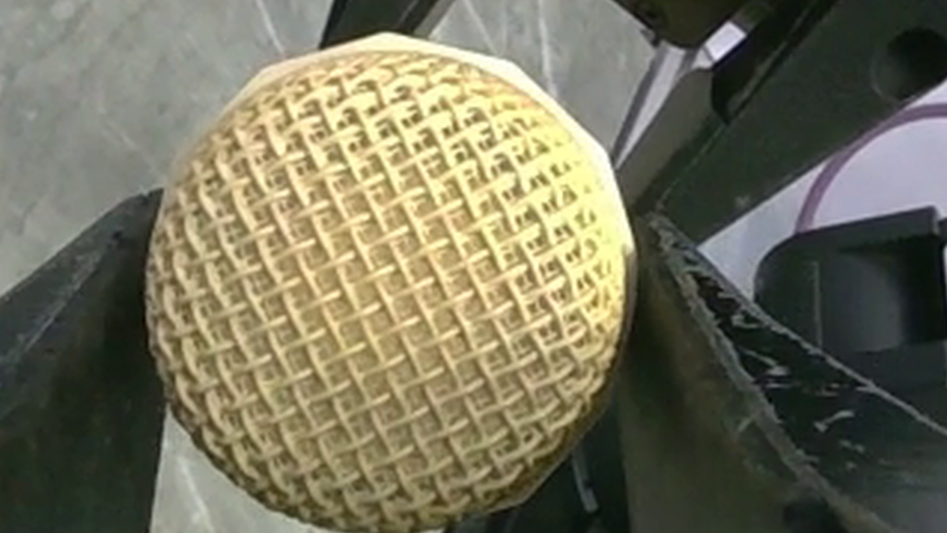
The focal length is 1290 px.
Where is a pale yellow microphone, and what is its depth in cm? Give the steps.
Position in the image: (385, 254)
Opposite edges: (327, 528), (447, 48)
Size in pixels = sqrt((447 - 327)**2 + (528 - 48)**2) = 495 px
Actual size ~ 4.0 cm
Distance from the camera = focal length * actual size / size in pixels = 1290 * 4.0 / 495 = 10.4 cm
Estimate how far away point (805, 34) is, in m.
0.15
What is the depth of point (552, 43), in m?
0.57
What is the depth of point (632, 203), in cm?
16.5
